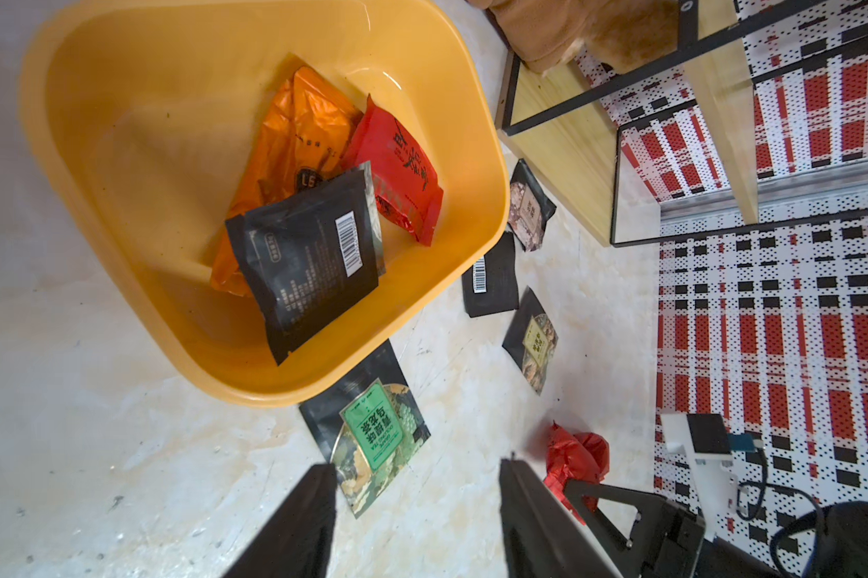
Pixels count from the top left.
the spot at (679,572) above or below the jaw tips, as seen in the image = below
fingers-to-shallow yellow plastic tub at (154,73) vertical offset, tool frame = 9.6 centimetres up
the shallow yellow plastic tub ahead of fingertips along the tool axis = 12.1 centimetres
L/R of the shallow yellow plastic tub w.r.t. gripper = left
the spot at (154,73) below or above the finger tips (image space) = above
